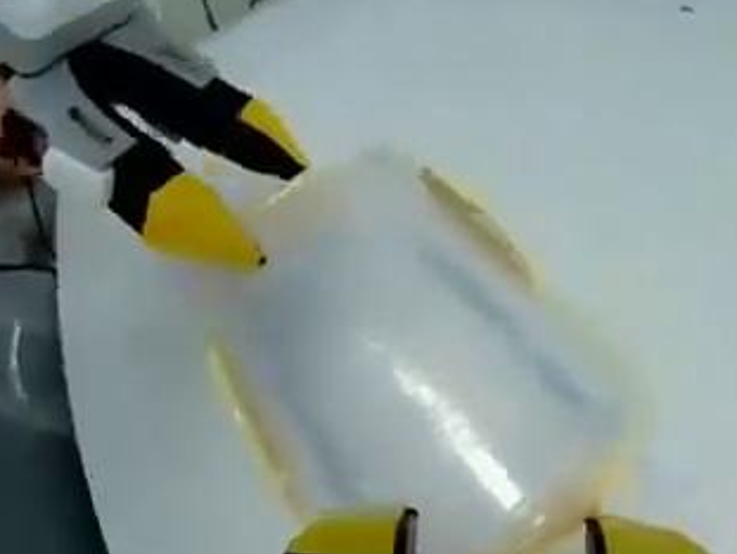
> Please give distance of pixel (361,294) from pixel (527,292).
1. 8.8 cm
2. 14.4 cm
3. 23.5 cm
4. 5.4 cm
1. 8.8 cm
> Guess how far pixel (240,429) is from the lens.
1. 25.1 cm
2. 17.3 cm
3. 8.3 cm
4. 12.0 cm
1. 25.1 cm
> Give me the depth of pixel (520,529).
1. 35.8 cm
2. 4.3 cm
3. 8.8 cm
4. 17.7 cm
4. 17.7 cm
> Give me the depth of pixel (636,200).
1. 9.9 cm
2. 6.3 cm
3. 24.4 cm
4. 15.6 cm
3. 24.4 cm
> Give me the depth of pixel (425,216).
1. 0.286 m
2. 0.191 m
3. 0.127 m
1. 0.286 m
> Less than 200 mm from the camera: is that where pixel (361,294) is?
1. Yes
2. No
2. No
